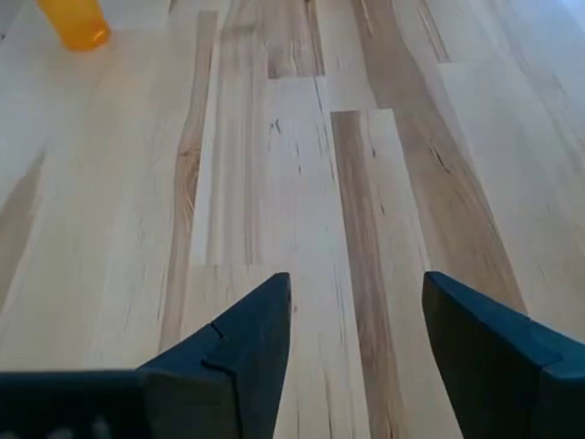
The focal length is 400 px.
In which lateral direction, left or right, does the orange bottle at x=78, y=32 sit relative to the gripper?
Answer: left
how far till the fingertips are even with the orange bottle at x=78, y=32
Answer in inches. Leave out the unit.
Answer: 9.4
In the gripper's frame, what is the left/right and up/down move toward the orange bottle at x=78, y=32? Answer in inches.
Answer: 8.0 left / 3.4 up
